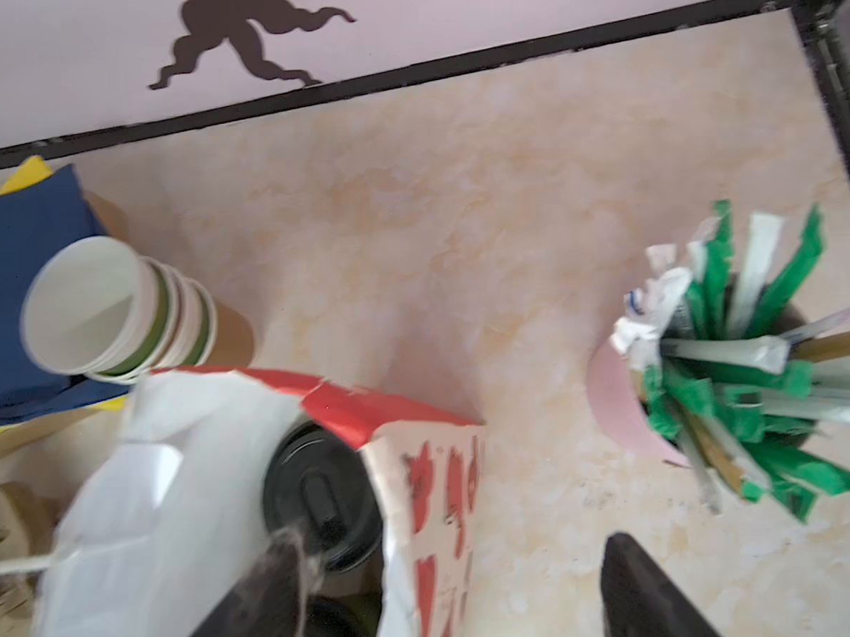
Question: If this photo were cropped to just its right half, would most of the paper bag seen at column 163, row 536 survive the crop?
Answer: No

Question: Would the paper bag seen at column 163, row 536 mostly fit inside a crop of the image's right half?
Answer: No

